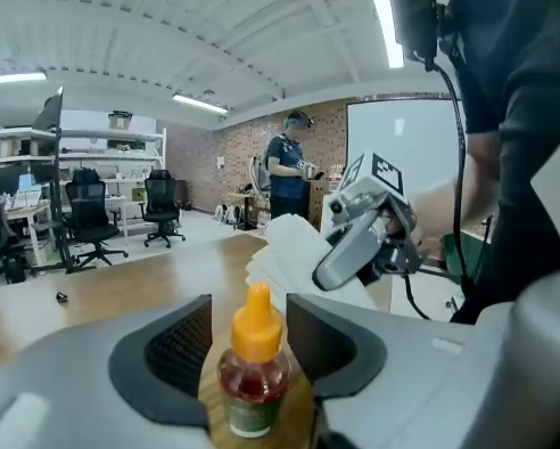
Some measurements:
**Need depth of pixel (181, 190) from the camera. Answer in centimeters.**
495.7

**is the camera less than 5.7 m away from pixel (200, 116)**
Yes.

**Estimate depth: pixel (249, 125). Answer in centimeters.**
355.2

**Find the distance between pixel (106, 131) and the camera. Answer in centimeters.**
161.3

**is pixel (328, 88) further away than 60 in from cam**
Yes.

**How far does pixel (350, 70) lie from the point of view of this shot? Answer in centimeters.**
195.3

